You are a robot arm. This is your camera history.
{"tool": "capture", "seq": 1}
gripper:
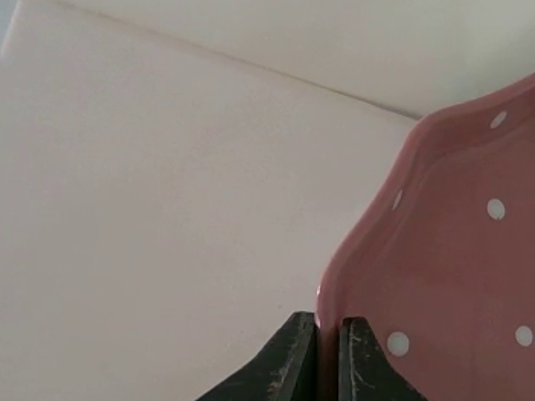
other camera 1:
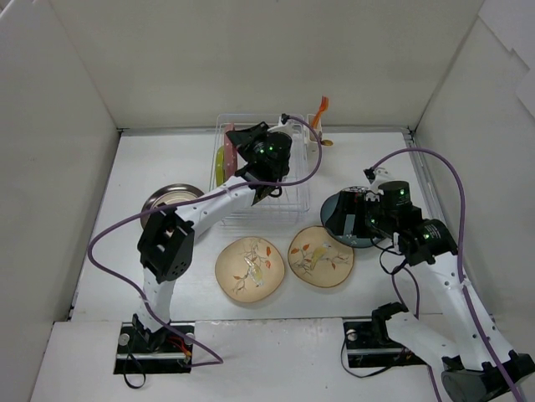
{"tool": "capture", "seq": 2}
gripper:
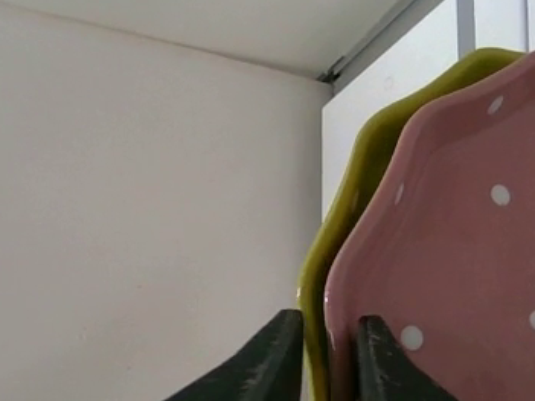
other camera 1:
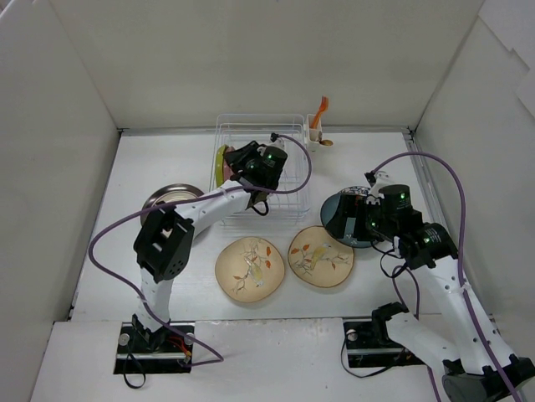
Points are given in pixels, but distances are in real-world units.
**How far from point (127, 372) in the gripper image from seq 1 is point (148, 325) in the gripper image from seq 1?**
0.050 metres.

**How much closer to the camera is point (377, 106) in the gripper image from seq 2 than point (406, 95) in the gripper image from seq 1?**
0.139 metres.

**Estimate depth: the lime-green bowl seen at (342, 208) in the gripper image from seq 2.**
0.158 metres.

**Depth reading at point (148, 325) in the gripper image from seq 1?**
0.612 metres.

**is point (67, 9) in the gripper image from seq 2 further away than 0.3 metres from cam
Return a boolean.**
True

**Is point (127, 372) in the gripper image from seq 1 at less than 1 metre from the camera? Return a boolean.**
True

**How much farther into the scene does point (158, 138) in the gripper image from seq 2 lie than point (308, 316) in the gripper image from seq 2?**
0.513 metres.

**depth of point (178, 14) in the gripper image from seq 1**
0.640 metres.

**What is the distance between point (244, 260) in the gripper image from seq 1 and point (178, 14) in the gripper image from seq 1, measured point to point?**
0.261 metres.

